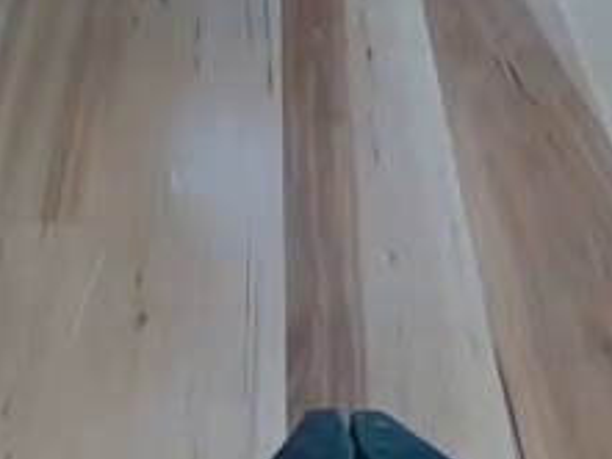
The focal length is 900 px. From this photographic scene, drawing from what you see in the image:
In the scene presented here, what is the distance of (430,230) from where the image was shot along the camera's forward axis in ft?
0.702

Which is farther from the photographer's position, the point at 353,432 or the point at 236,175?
the point at 236,175

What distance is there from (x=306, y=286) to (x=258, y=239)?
0.058 ft

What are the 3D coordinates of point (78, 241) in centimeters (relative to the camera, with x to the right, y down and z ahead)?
(-5.1, 0.3, 20.2)

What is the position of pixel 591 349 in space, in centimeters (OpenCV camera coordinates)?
(6.1, 2.6, 19.2)

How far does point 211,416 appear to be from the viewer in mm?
172

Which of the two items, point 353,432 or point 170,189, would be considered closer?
point 353,432

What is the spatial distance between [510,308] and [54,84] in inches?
5.23

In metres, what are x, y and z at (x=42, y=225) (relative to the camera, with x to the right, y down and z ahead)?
(-0.060, -0.001, 0.205)

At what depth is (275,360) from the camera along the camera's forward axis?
0.183 meters

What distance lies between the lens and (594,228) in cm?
21.9

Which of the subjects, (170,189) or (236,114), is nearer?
(170,189)

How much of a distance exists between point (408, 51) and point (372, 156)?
0.165 feet

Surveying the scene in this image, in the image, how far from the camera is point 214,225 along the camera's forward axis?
0.209m

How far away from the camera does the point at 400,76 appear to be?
0.258m

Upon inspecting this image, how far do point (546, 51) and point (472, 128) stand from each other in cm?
4.8

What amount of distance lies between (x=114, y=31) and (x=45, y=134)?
0.049m

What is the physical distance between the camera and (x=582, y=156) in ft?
0.785

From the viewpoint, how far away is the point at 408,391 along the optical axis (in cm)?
18.0

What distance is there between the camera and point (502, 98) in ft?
0.835

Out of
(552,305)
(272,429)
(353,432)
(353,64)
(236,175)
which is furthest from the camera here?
(353,64)

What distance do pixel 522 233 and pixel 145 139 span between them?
0.096 meters

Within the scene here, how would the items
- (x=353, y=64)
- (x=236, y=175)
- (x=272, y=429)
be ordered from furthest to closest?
(x=353, y=64) > (x=236, y=175) > (x=272, y=429)
